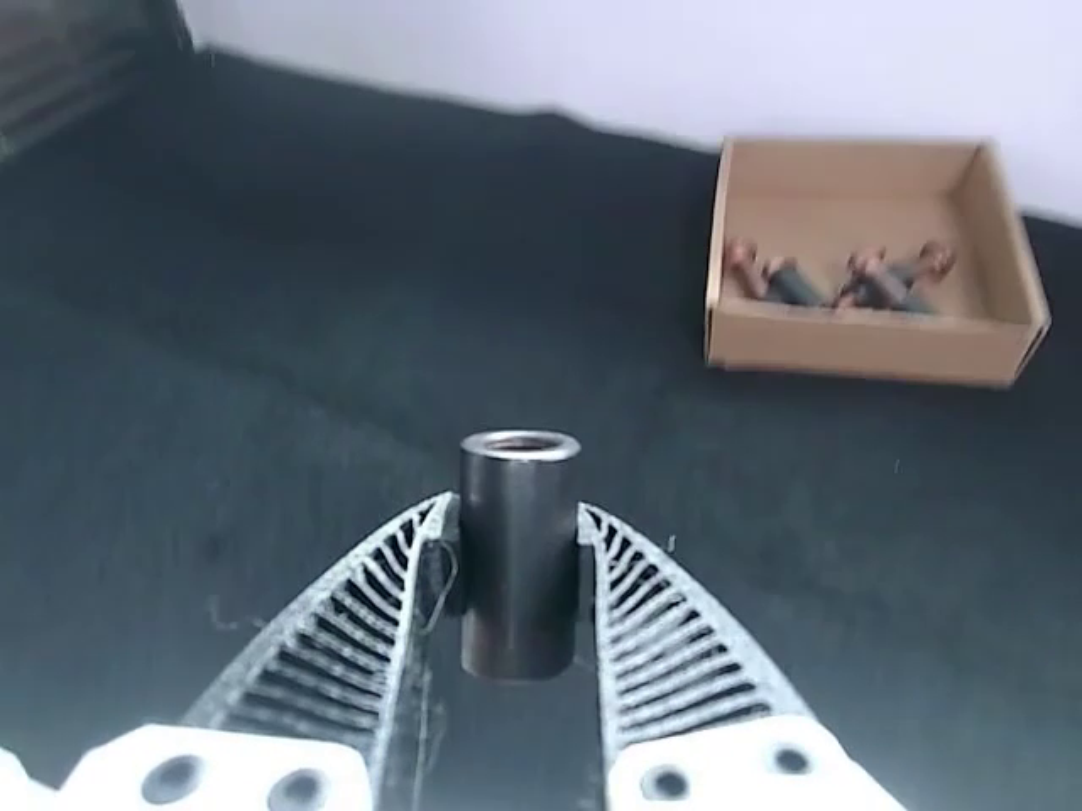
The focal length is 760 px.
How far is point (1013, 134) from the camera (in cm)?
42.9
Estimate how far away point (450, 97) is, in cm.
59.8
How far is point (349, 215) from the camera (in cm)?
51.4
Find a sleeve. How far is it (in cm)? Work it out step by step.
Pixel: (519, 583)
Edges: (519, 429), (519, 680)
Size in the image = 680 - 429 = 251 px
Physical size: about 4.0 cm
Depth = focal length * physical size / size in the image = 760 * 4.0 / 251 = 12.1 cm
